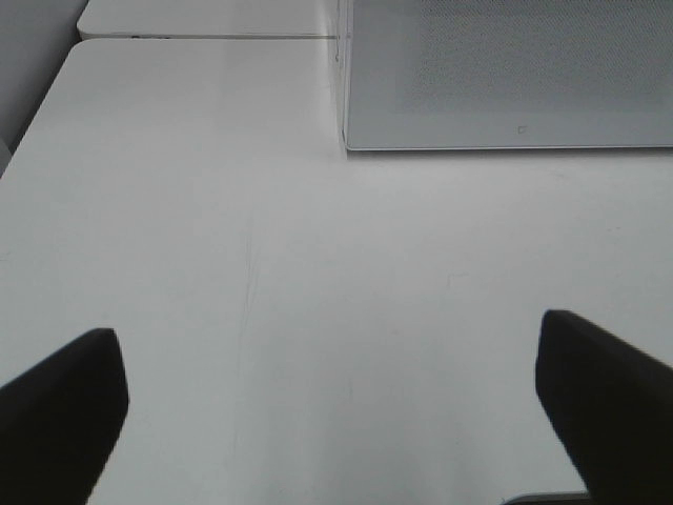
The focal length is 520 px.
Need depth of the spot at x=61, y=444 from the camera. 9.5 cm
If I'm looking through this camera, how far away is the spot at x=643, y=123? 51.5 cm
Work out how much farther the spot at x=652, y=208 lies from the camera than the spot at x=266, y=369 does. 10.1 cm
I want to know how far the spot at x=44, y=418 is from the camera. 9.0 cm
